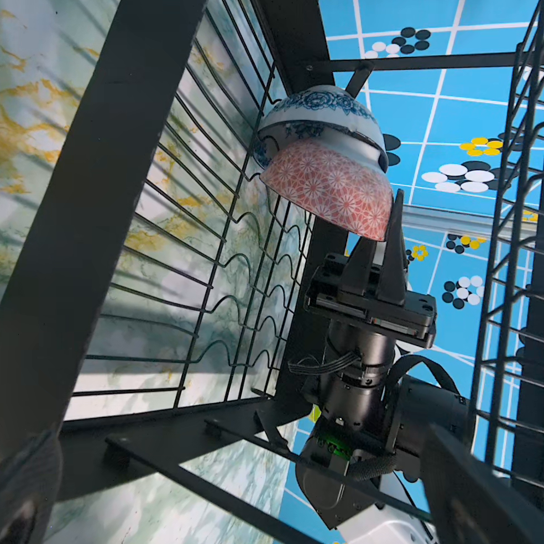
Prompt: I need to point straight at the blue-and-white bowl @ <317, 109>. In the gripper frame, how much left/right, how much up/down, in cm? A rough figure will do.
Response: Right by 7 cm and up by 4 cm.

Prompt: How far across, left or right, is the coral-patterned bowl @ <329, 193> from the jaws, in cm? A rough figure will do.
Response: Right by 7 cm.

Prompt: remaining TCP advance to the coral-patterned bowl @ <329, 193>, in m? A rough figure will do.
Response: Around 0.20 m.

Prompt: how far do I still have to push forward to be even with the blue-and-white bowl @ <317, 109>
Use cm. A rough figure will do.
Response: Around 25 cm.

